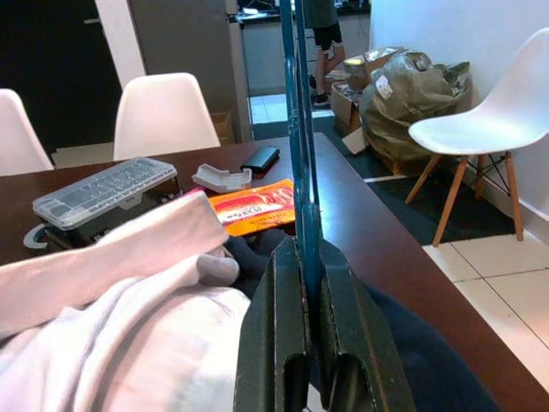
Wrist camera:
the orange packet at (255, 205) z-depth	431 mm.
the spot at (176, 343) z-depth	161 mm.
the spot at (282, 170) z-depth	552 mm.
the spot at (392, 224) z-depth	399 mm.
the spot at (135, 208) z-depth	444 mm.
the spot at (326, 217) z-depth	415 mm.
